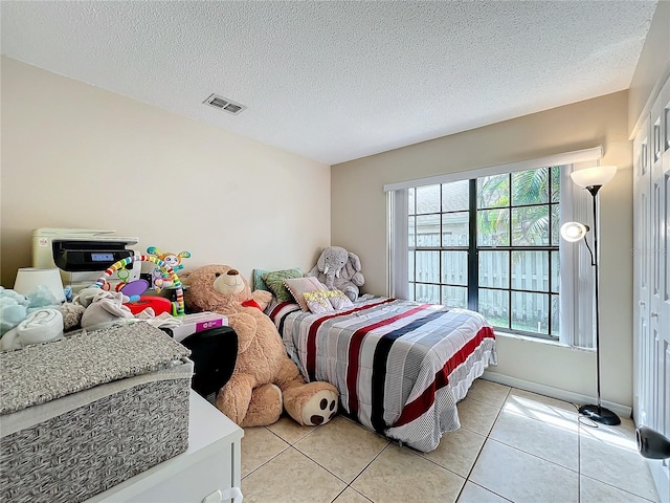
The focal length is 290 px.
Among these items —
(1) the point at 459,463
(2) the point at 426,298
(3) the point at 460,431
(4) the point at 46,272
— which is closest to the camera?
(4) the point at 46,272

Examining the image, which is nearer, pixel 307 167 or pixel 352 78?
pixel 352 78

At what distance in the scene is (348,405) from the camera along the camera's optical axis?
6.77 ft

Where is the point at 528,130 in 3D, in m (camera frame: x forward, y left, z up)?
(2.49, -1.66, 1.04)

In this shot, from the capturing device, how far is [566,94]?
217 centimetres

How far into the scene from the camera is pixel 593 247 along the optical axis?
224cm

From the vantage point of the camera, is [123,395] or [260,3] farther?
[260,3]

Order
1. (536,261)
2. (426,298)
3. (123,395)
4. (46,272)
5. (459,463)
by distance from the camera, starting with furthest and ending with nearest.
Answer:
(426,298)
(536,261)
(459,463)
(46,272)
(123,395)

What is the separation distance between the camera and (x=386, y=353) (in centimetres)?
188

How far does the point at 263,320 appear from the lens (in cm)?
230

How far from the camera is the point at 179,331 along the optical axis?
1.47 m

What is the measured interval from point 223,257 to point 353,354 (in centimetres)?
156

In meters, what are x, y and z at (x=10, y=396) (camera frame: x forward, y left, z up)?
(0.41, 0.46, -0.21)

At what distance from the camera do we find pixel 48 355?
541 mm

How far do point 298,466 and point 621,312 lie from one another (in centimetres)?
250

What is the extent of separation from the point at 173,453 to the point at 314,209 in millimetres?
3289

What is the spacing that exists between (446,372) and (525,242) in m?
1.61

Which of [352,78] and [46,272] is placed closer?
[46,272]

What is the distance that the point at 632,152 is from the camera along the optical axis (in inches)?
81.5

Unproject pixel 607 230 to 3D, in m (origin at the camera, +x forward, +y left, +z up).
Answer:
(2.18, -2.06, 0.16)

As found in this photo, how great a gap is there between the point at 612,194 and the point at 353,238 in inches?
95.1

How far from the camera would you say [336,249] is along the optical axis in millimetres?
3498

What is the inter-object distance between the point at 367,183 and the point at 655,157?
247 centimetres
